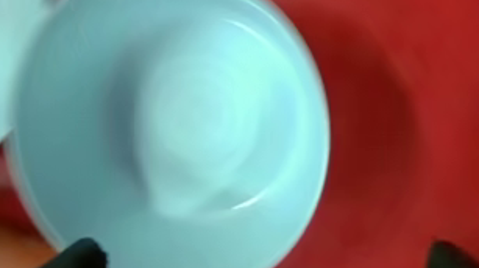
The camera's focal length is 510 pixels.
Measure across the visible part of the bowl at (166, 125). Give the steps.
Real size ≈ 12.0 cm
Edge pixels: (14, 101), (327, 160)
Size in pixels = √((327 − 14)² + (160 − 101)²) = 319 px
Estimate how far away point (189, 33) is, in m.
0.217
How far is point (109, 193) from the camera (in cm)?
21.5
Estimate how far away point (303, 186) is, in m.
0.195
